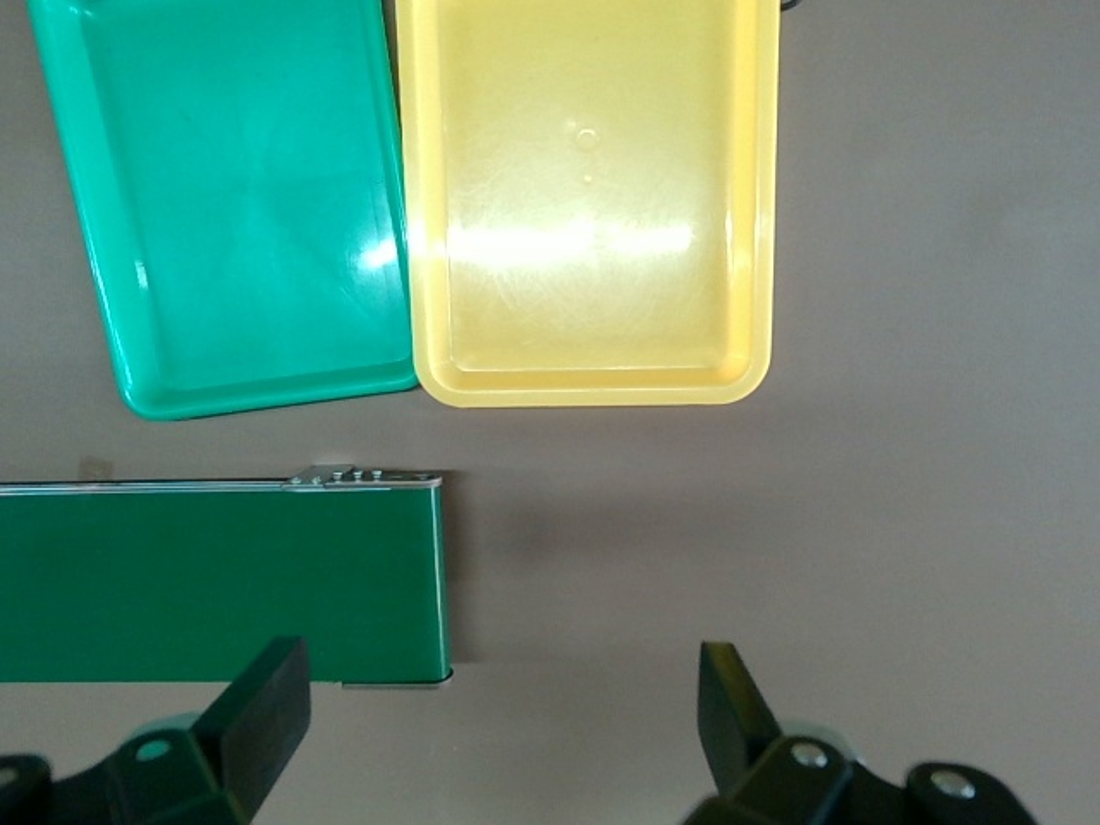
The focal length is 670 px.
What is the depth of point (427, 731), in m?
0.581
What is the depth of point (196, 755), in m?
0.108
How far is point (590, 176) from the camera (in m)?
0.499
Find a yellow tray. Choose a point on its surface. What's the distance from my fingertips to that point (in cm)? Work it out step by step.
Where the fingertips would meet: at (510, 657), depth ≈ 16.4 cm
Yellow tray: at (585, 207), depth ≈ 50.3 cm
Ahead = object depth - fingertip depth = 50.3 - 16.4 = 33.9 cm
Right of the fingertips ≈ 3.4 cm
Down from the fingertips ≈ -21.7 cm
Straight-line distance = √(ahead² + right² + down²) = √(33.9² + 3.4² + (-21.7)²) = 40.4 cm
